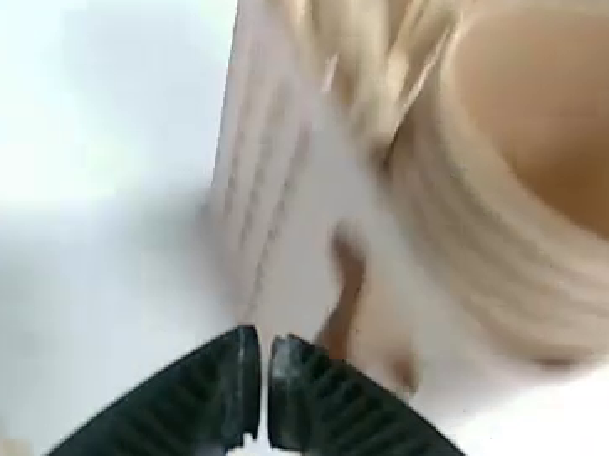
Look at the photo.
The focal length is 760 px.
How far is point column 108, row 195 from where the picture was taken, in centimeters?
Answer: About 32.6 centimeters
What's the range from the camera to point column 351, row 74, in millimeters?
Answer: About 165 millimeters
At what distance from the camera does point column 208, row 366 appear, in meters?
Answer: About 0.124 meters
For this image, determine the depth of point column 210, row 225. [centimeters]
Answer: About 32.7 centimeters
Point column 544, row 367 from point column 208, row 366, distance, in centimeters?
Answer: About 7.1 centimeters
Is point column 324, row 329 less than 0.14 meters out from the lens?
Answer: No
